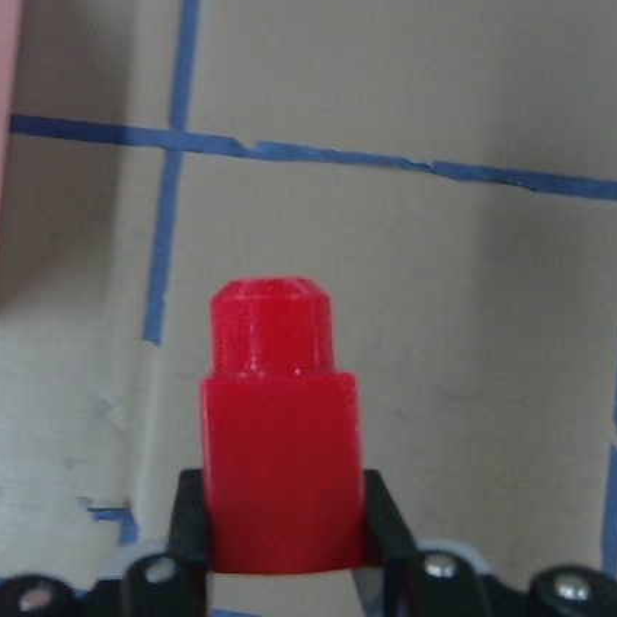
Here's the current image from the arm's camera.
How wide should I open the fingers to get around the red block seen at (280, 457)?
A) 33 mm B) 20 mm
A
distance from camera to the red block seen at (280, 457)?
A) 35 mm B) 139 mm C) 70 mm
B
